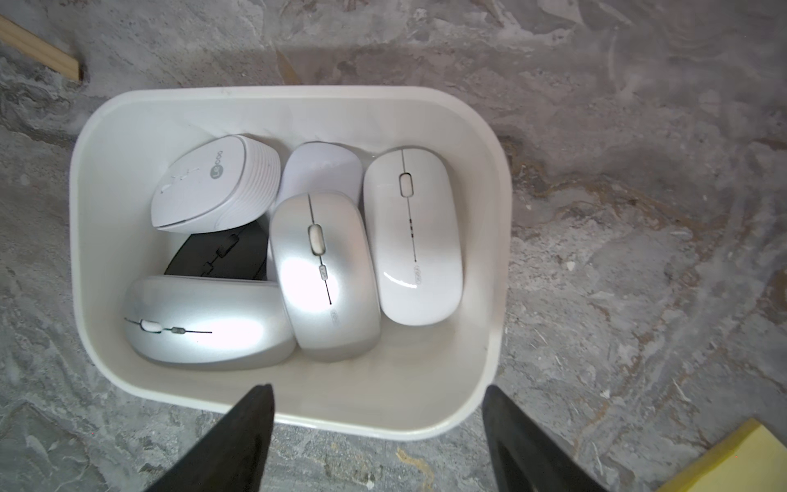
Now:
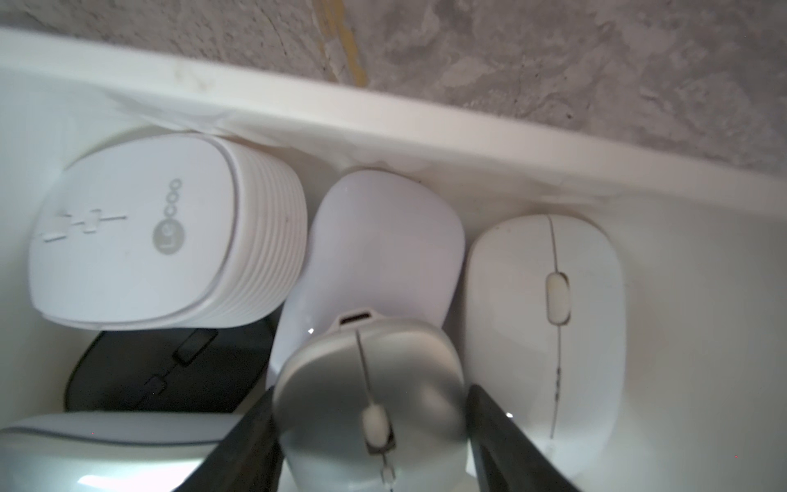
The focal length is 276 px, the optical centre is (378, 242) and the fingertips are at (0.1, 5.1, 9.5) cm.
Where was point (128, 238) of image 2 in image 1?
[199, 176]
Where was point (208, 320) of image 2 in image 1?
[232, 211]
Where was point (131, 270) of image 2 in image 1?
[203, 192]
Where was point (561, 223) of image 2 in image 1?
[408, 151]
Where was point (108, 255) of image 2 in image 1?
[193, 189]
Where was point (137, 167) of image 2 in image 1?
[205, 151]
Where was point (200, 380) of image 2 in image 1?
[231, 265]
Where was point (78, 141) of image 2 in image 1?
[176, 149]
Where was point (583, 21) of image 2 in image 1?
[408, 58]
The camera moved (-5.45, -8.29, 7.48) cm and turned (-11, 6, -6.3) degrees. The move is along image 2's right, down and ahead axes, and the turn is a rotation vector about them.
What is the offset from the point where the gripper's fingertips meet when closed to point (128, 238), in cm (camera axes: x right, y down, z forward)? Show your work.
Match in image 1: (199, 176)
Lens distortion: small
Corrected for the turn = (199, 176) rotated by (11, -6, 6.3) degrees = (151, 83)
Disparity in y = 83 − 238 = -155 px
Pixels from centre = 83 − 242 = -159 px
Depth = (focal length × move down − pixels from centre × move ahead) / disparity = (276 × (-8.29) − (-159) × 7.48) / (-155) = (-2288.04 − (-1189.32)) / (-155) = -1098.72 / (-155) = 7.1 cm
Right of the camera = (x − centre x) × depth / focal length = (128 − 378) × 7.1 / 276 = -6.4 cm
Down from the camera = (y − centre y) × depth / focal length = (238 − 242) × 7.1 / 276 = -0.1 cm
Offset = (right, down, depth) − fingertips = (-6.4, -0.1, 7.1) − (0.1, 5.1, 9.5) = (-6.5, -5.2, -2.4) cm
Between the fingers? no
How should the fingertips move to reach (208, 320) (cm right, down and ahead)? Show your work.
Match in image 1: (232, 211)
Lens distortion: small
Corrected for the turn = (232, 211) rotated by (11, -6, 6.3) degrees = (192, 132)
Disparity in y = 132 − 320 = -188 px
Pixels from centre = 132 − 242 = -110 px
Depth = (focal length × move down − pixels from centre × move ahead) / disparity = (276 × (-8.29) − (-110) × 7.48) / (-188) = (-2288.04 − (-822.8)) / (-188) = -1465.24 / (-188) = 7.8 cm
Right of the camera ≈ -4.8 cm
Down from the camera ≈ 2.0 cm
Offset = (right, down, depth) − fingertips = (-4.8, 2.0, 7.8) − (0.1, 5.1, 9.5) = (-4.9, -3.1, -1.7) cm
Between the fingers? no
